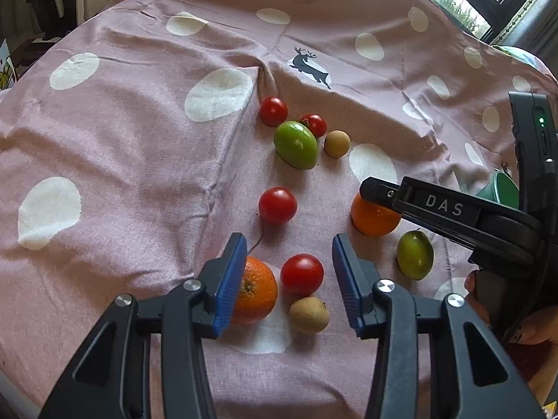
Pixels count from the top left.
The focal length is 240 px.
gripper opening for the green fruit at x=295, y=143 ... 4.5 centimeters
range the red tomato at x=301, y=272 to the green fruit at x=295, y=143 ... 10.5 centimeters
